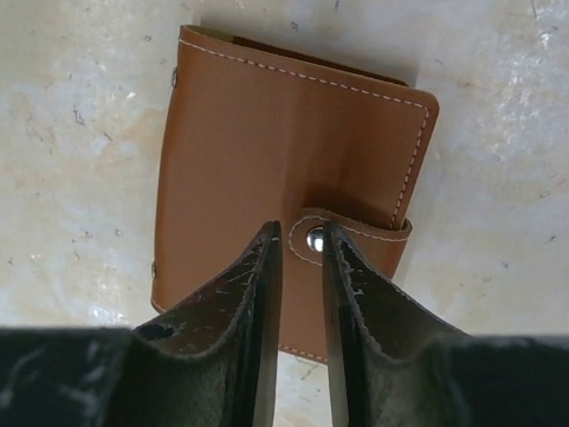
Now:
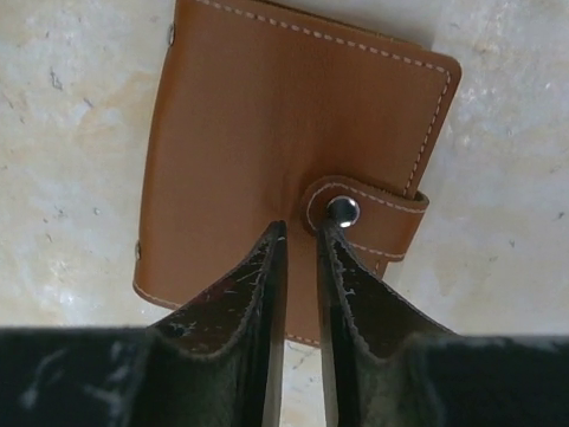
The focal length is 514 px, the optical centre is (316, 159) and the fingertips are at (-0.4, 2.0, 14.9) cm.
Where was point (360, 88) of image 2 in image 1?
[346, 123]
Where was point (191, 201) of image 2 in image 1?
[198, 226]
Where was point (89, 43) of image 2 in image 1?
[106, 83]
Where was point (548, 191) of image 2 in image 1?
[538, 215]
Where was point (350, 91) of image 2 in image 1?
[338, 126]
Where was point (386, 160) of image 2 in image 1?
[373, 189]
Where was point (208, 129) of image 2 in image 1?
[211, 161]
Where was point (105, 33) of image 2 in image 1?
[120, 75]
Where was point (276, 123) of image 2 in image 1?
[272, 155]
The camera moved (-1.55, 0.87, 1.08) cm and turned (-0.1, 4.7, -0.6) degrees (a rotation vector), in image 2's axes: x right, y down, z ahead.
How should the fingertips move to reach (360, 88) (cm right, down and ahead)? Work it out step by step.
In image 1: (346, 123)
Lens distortion: small
With the camera's turn undone = (346, 123) rotated by (0.1, -4.7, 0.6) degrees = (304, 122)
Parallax in x = 304 - 360 = -56 px
Pixels from centre = 304 - 316 = -12 px
Depth = (focal length * move right - pixels from centre * move ahead) / parallax = (514 * (-1.55) - (-12) * 1.08) / (-56) = (-796.7 - (-12.96)) / (-56) = -783.74 / (-56) = 14.0 cm
Right of the camera = (x - centre x) * depth / focal length = (360 - 316) * 14.0 / 514 = 1.2 cm
Down from the camera = (y - centre y) * depth / focal length = (88 - 159) * 14.0 / 514 = -1.9 cm
Offset = (right, down, depth) - fingertips = (1.2, -1.9, 14.0) - (-0.4, 2.0, 14.9) = (1.6, -3.9, -0.9) cm
Between the fingers? no
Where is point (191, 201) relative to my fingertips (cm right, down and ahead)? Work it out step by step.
In image 1: (198, 226)
Lens distortion: small
With the camera's turn undone = (198, 226) rotated by (0.1, -4.7, 0.6) degrees = (152, 225)
Parallax in x = 152 - 191 = -39 px
Pixels from centre = 152 - 316 = -164 px
Depth = (focal length * move right - pixels from centre * move ahead) / parallax = (514 * (-1.55) - (-164) * 1.08) / (-39) = (-796.7 - (-177.12)) / (-39) = -619.58 / (-39) = 15.9 cm
Right of the camera = (x - centre x) * depth / focal length = (191 - 316) * 15.9 / 514 = -3.9 cm
Down from the camera = (y - centre y) * depth / focal length = (201 - 159) * 15.9 / 514 = 1.3 cm
Offset = (right, down, depth) - fingertips = (-3.9, 1.3, 15.9) - (-0.4, 2.0, 14.9) = (-3.5, -0.7, 1.0) cm
Between the fingers? maybe
